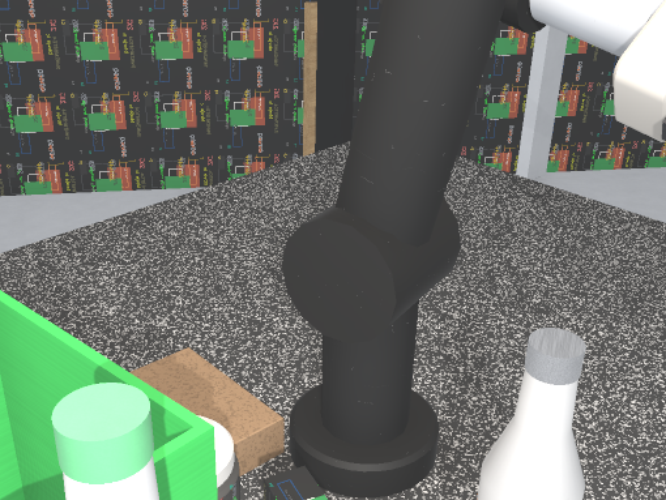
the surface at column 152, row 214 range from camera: 112.9 cm
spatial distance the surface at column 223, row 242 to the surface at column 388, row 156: 55.0 cm
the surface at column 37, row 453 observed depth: 52.0 cm
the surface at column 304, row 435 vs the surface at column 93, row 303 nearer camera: the surface at column 304, row 435
